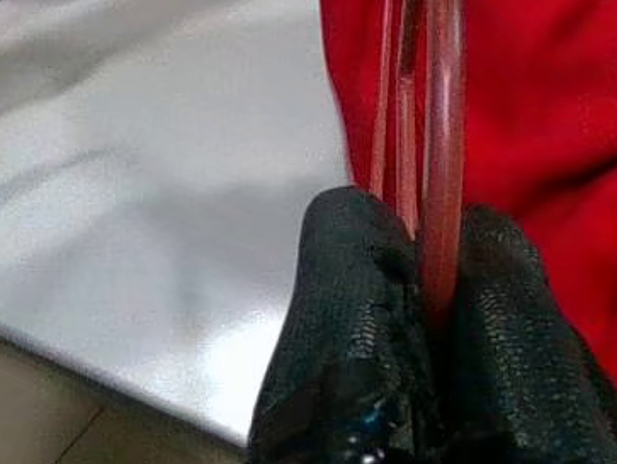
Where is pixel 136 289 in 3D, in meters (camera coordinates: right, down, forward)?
(-0.062, 0.021, 0.260)

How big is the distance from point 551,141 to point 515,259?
0.173 m

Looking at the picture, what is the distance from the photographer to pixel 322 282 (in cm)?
6.9

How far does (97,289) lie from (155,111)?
0.120 metres

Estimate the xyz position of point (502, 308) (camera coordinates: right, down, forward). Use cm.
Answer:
(1.9, 0.7, 6.6)

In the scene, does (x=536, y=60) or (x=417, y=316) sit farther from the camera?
(x=536, y=60)

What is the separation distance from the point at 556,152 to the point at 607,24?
74 mm

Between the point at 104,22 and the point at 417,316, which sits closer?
the point at 417,316

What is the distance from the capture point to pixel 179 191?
0.301 metres

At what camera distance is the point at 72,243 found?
28.1 cm

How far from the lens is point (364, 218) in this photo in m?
0.076

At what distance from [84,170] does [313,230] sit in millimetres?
260

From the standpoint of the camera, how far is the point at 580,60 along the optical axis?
9.84 inches

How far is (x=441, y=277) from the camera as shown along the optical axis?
0.070m

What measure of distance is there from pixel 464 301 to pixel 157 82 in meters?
0.329

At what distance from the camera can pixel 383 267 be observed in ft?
0.227

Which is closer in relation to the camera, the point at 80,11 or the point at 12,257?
the point at 12,257

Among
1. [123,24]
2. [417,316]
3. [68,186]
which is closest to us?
[417,316]

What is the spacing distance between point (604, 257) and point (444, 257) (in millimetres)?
149

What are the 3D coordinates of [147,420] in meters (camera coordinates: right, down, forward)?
(-0.050, 0.058, 0.226)

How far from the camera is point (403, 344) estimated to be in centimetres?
6.3

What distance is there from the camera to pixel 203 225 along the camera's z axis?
11.13 inches

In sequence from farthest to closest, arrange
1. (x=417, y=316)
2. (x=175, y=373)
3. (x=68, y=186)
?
1. (x=68, y=186)
2. (x=175, y=373)
3. (x=417, y=316)
